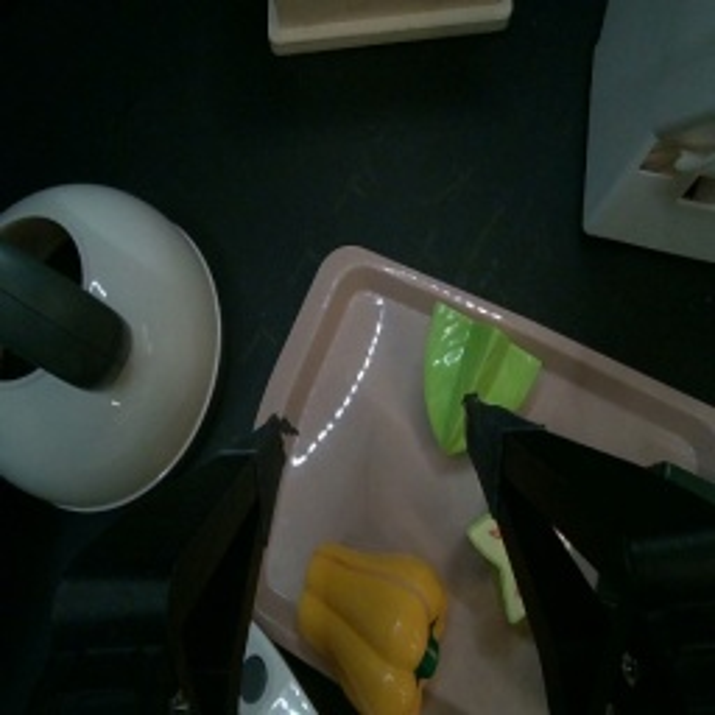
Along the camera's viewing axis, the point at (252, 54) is thirty-one centimetres out.
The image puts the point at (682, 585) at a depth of seven centimetres.
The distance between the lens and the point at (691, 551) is seven centimetres.
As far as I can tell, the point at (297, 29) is thirty centimetres from the camera.
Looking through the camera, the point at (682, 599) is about seven centimetres away.
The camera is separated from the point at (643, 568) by seven centimetres.
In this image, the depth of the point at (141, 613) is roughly seven centimetres.
